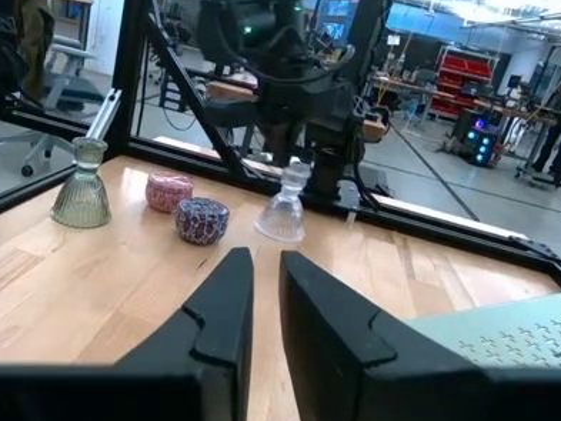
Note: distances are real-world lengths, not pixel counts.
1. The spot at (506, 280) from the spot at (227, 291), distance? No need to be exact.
0.69 m.
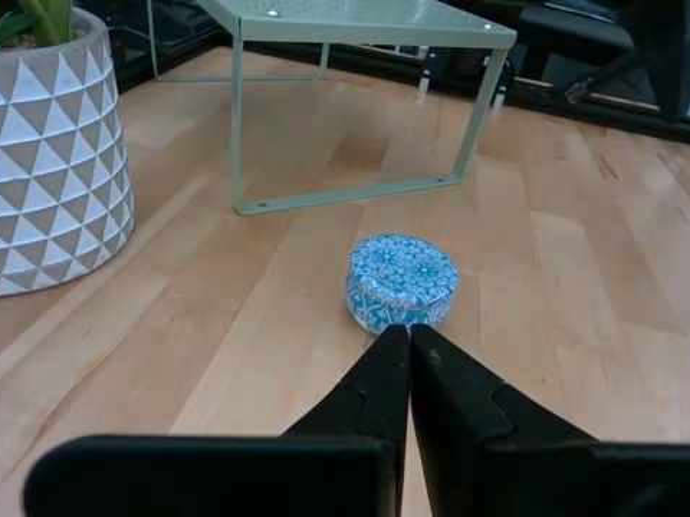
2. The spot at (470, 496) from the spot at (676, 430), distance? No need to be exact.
0.25 m.
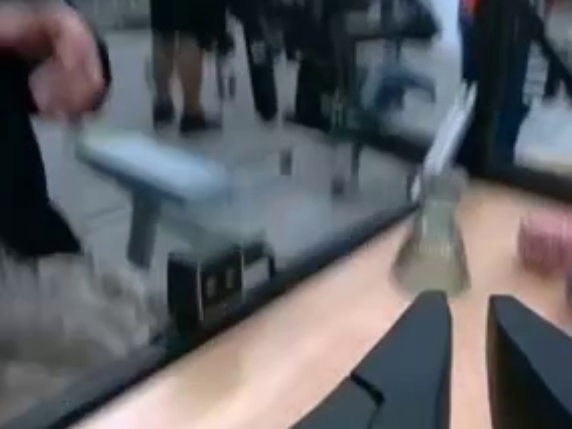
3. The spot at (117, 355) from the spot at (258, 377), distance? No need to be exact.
0.08 m.
